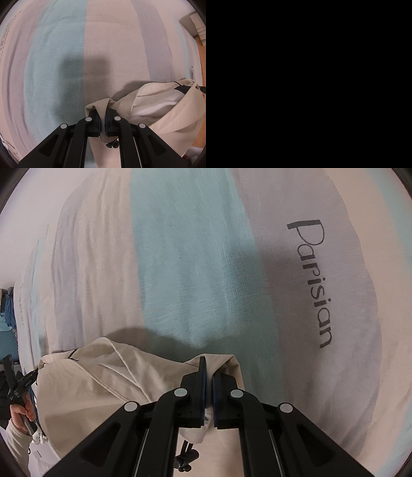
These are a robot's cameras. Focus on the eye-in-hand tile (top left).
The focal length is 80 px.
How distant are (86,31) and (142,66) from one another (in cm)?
14.8

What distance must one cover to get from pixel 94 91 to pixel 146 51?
0.152m

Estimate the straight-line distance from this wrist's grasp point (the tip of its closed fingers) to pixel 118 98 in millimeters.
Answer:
34

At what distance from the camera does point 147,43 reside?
6.40 inches

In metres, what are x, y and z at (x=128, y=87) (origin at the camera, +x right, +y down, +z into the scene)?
(0.050, 0.004, 0.149)

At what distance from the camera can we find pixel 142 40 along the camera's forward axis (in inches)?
6.47

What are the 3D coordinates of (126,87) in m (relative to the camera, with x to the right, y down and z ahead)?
(0.046, 0.005, 0.148)

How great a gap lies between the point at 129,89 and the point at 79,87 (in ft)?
0.307

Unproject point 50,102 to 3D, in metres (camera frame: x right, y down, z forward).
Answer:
(-0.096, 0.032, 0.123)

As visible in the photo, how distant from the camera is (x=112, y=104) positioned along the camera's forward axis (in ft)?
0.414

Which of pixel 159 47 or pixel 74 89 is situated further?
pixel 159 47

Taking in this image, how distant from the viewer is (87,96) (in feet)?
0.446

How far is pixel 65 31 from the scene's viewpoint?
5.49 inches

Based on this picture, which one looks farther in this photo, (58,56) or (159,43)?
(159,43)

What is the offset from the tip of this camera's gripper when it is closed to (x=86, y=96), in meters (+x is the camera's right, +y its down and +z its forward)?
(-0.027, -0.015, 0.005)

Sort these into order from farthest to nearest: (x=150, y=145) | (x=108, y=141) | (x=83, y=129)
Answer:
1. (x=108, y=141)
2. (x=83, y=129)
3. (x=150, y=145)

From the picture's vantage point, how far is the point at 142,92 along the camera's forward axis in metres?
0.132

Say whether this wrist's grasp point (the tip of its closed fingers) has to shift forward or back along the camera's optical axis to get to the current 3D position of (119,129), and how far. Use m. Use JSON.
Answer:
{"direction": "back", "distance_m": 0.065}

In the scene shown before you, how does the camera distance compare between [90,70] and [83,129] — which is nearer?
[83,129]

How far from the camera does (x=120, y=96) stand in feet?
0.471

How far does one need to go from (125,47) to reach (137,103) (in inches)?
4.75

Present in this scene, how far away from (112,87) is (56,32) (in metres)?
0.181

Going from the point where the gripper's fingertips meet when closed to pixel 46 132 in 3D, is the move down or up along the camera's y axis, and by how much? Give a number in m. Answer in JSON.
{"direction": "down", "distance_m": 0.061}

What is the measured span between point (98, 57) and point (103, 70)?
1.03 inches

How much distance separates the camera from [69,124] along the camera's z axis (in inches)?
4.89

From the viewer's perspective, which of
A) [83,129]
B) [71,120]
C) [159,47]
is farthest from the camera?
[159,47]

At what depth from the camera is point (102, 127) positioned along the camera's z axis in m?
0.085
